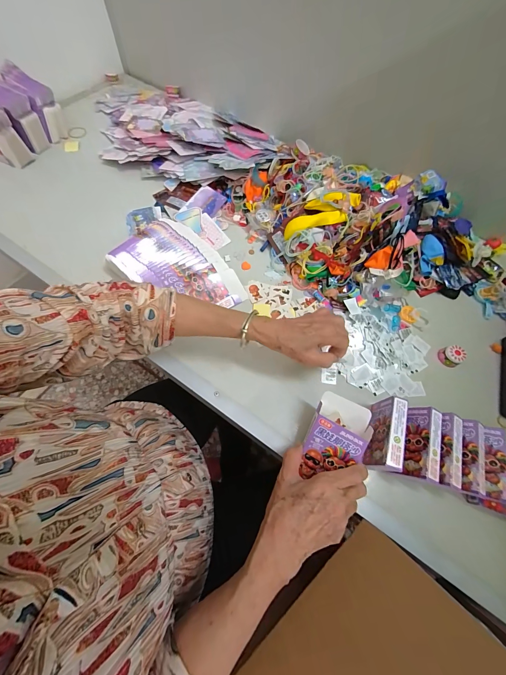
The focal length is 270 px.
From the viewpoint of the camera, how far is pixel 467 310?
0.503 meters

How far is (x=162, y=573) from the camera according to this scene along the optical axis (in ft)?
0.874

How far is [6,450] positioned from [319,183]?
1.924ft

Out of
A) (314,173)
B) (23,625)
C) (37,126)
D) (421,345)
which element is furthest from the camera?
(37,126)

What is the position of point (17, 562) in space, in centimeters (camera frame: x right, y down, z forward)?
(-14.2, 13.6, 16.0)

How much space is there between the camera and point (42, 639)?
6.37 inches

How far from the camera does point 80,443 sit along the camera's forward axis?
250 millimetres

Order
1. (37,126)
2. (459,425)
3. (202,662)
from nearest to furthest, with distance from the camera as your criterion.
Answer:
1. (202,662)
2. (459,425)
3. (37,126)

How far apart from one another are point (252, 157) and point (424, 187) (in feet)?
1.118

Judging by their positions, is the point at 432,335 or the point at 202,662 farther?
the point at 432,335

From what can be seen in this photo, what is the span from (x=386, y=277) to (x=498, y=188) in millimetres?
380

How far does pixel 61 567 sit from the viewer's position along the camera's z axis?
177mm

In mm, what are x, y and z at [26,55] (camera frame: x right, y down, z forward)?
(-679, -846, 798)

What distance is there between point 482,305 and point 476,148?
323mm

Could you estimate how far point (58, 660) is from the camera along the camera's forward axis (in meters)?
0.162

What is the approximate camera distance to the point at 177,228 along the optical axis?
19.25 inches

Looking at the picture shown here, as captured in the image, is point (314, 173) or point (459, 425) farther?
point (314, 173)

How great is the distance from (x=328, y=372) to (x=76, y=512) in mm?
355

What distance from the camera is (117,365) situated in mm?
1059

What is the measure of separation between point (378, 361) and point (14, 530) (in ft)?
1.499

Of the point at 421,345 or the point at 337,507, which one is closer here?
the point at 337,507

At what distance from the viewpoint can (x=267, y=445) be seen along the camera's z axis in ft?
1.256

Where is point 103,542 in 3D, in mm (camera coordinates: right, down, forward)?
(-122, 167, 217)
